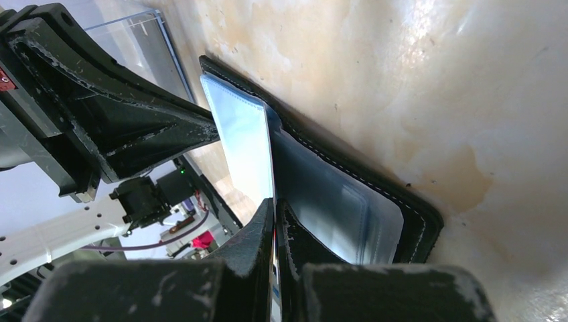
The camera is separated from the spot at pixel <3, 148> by 159mm.
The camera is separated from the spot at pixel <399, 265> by 34mm.
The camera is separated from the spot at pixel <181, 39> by 207mm.
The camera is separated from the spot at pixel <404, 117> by 77mm.
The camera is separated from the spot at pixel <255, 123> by 152mm.
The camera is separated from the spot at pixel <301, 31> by 94mm.
